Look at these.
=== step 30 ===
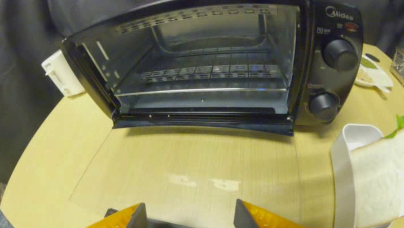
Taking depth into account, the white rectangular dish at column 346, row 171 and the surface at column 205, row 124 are 19 centimeters apart.
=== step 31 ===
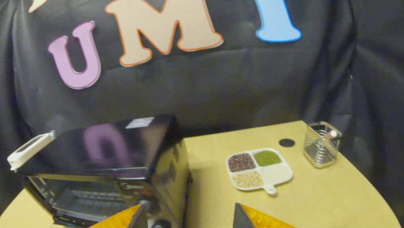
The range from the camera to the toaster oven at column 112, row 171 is 21 centimeters.
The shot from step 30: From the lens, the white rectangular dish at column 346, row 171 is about 14 centimeters away.
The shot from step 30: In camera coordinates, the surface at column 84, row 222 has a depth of 19 centimeters.
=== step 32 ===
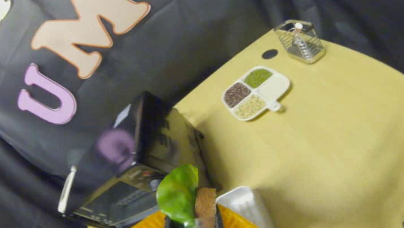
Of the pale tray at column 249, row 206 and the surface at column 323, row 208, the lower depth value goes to the surface at column 323, row 208.
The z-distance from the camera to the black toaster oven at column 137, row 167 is 21 centimeters.
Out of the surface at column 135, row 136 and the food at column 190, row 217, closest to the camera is the food at column 190, row 217.
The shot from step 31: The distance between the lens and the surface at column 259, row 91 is 64 centimeters.
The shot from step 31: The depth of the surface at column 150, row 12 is 53 centimeters.
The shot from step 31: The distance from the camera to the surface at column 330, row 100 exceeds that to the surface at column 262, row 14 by 13 centimeters.
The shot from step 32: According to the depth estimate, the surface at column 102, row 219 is 34 centimeters from the camera.
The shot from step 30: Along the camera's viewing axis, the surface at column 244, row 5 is 13 centimeters out.
